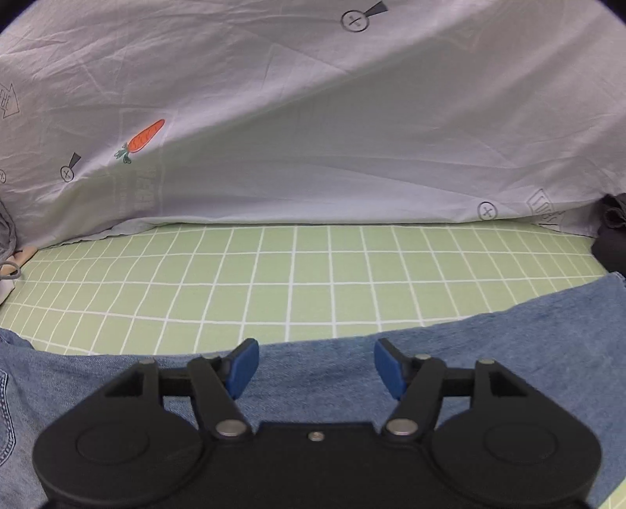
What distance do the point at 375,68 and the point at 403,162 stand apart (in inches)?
4.75

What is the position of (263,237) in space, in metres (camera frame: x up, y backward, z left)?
(0.039, -0.326, 0.064)

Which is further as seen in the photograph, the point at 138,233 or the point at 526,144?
the point at 138,233

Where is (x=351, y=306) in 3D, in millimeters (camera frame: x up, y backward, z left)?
(-31, -253, -28)

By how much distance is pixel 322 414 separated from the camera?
171 mm

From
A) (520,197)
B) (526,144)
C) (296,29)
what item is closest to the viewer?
(296,29)

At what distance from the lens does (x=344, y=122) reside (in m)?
0.29

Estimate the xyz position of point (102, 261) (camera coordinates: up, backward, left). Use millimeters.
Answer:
(14, -302, 284)

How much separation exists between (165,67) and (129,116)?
0.07 metres

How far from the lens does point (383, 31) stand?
0.706ft

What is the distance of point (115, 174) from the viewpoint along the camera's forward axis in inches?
11.30

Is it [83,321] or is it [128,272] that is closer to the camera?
[83,321]

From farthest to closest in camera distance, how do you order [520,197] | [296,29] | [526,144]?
[520,197], [526,144], [296,29]

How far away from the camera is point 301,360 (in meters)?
0.20

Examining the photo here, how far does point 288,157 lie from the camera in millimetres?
319

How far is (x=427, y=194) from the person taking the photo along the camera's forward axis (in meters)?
0.34

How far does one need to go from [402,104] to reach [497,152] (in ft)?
0.47

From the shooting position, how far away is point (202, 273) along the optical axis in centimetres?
28.5

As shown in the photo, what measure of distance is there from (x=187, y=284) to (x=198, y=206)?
0.12m

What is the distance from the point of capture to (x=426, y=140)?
30.4 cm

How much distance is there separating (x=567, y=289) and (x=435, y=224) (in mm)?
188

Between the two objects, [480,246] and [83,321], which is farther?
[480,246]

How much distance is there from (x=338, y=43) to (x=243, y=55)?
9.9 cm
